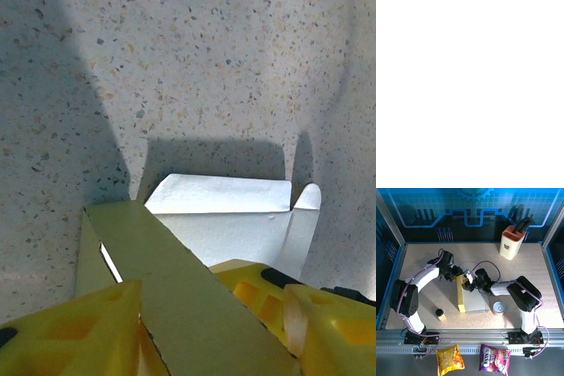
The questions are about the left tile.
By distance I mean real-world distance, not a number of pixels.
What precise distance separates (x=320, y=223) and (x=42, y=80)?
0.248m

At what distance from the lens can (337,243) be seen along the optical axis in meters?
0.304

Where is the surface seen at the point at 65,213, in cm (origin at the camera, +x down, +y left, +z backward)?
(1.3, 6.4, -16.5)

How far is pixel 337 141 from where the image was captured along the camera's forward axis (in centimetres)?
25.3

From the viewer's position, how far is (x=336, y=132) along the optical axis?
0.248m

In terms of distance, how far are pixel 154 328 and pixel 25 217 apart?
0.346ft

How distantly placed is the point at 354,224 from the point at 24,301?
0.301 metres

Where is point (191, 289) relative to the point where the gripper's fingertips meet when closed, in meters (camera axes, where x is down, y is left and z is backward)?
(-0.001, 0.007, -0.006)

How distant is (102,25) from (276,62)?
0.364ft

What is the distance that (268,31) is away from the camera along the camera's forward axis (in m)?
0.187

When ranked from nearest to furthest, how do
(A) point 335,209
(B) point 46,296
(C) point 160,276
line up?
(C) point 160,276
(B) point 46,296
(A) point 335,209

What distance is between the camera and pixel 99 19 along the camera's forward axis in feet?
0.470

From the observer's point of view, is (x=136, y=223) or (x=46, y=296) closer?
(x=136, y=223)

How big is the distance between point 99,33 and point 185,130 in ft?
0.218

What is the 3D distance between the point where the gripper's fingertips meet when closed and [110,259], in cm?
4.9

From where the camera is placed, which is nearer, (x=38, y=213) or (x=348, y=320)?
(x=348, y=320)

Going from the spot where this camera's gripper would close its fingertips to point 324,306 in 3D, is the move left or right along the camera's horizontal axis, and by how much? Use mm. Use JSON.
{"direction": "right", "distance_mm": 24}

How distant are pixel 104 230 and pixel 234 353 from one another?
88 mm

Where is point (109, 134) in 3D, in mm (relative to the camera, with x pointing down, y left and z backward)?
(-28, 41, -162)

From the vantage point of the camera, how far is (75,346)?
60mm

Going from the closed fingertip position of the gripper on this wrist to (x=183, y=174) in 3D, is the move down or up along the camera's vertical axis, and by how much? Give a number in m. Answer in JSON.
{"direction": "up", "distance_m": 0.042}

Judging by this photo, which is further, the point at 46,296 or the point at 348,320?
the point at 46,296

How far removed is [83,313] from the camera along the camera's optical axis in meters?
0.073

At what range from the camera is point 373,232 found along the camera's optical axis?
1.098ft

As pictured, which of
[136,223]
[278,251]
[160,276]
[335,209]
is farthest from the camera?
[335,209]

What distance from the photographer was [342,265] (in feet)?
1.060

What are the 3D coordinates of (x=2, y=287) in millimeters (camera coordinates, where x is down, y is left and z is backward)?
(51, 95, -162)
